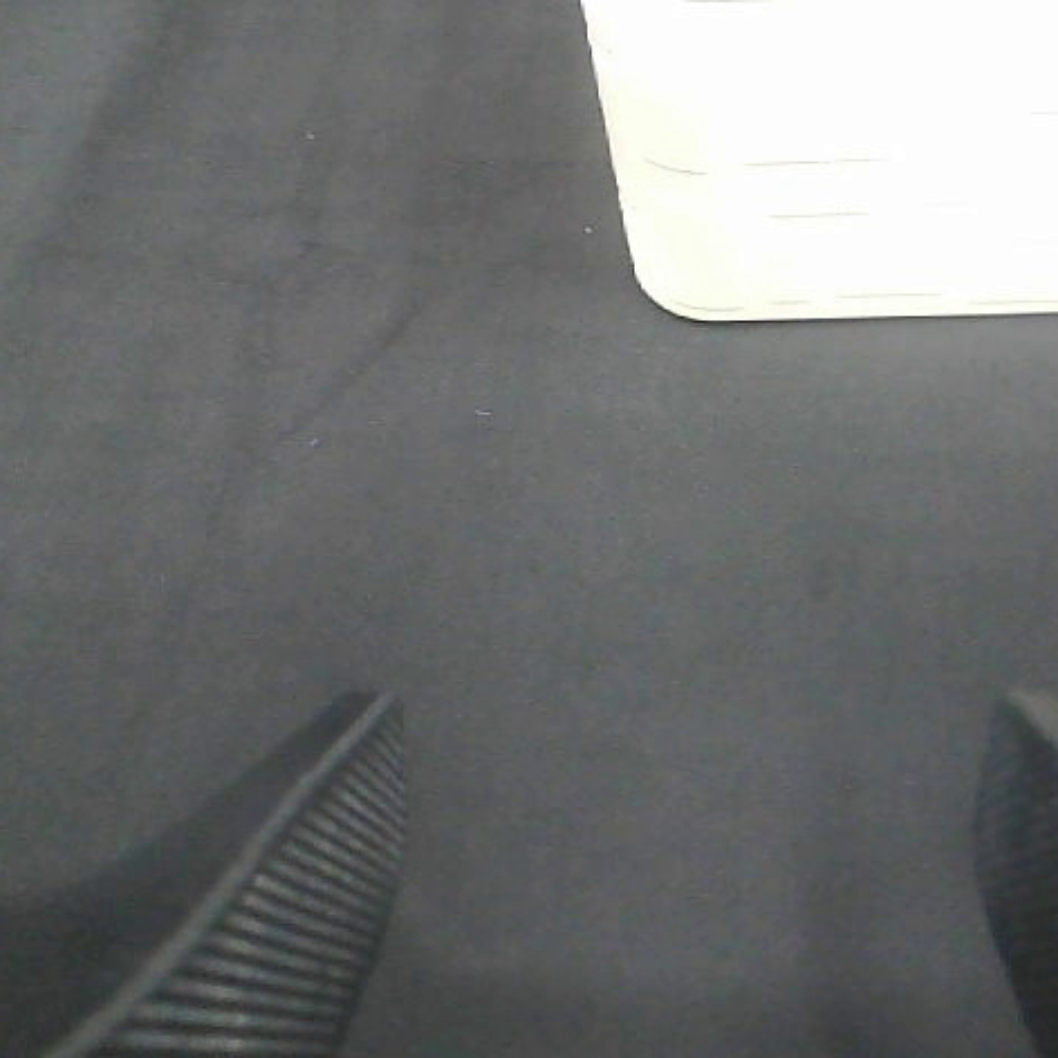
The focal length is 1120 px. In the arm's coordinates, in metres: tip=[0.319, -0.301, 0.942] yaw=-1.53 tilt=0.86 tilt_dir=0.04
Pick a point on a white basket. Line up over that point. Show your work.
White basket: at (962, 140)
Spot straight below the gripper: (674, 968)
Gap right in the image: about 0.087 m
Gap up in the image: about 0.226 m
Image right, in the arm's axes = (cos(yaw), sin(yaw)) = (cos(-1.53), sin(-1.53)) = (0.041, -0.999)
Image up, in the arm's axes = (-sin(yaw), cos(yaw)) = (0.999, 0.041)
Move = gap right * image right + gap up * image up = 0.087 * (0.041, -0.999) + 0.226 * (0.999, 0.041) = (0.229, -0.078) m
New position = tip + move = (0.319, -0.301) + (0.229, -0.078) = (0.548, -0.379) m
Length of the move = sqrt(0.229^2 + (-0.078)^2) = 0.242 m
Lined up already (within 0.02 m)? 0.242 >= 0.02, so no
